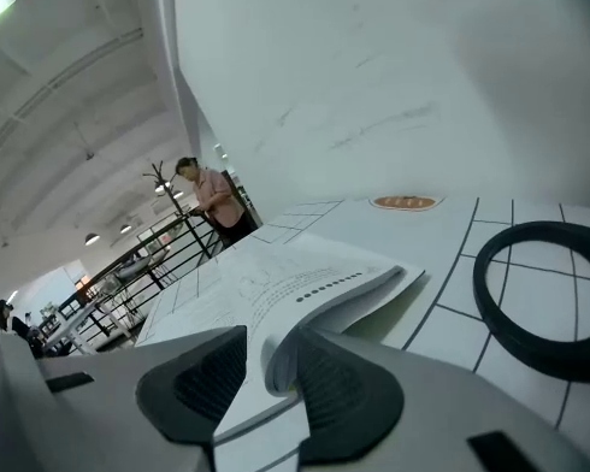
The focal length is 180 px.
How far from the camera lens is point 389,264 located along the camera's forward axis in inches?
7.91

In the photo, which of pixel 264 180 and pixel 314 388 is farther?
pixel 264 180

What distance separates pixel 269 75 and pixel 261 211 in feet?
3.280

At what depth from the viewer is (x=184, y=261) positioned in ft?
7.799

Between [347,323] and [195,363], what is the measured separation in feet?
0.369

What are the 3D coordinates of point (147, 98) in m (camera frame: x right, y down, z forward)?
(-2.856, -2.823, 2.381)

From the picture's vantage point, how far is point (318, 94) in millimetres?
368

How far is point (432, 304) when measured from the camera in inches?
5.21

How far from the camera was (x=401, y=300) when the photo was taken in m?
0.152

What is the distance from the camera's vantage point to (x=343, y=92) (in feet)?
1.037

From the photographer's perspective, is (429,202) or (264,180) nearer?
(429,202)

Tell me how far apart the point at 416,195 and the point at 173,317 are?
0.533 metres

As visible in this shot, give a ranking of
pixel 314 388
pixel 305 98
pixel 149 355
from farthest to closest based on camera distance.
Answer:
pixel 305 98, pixel 314 388, pixel 149 355

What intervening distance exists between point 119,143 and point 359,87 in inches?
209.10

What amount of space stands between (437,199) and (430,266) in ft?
0.543

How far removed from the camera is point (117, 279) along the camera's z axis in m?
1.313

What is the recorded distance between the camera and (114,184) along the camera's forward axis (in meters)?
3.454

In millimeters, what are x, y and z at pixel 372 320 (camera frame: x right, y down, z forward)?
(70, 74, 148)

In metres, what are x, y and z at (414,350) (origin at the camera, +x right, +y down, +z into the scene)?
(0.089, 0.082, 0.108)

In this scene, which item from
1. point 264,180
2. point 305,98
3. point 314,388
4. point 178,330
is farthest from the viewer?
point 264,180

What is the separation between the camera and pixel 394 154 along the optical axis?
31.6 centimetres

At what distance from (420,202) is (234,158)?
1.280 m

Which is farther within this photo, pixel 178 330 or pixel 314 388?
pixel 178 330
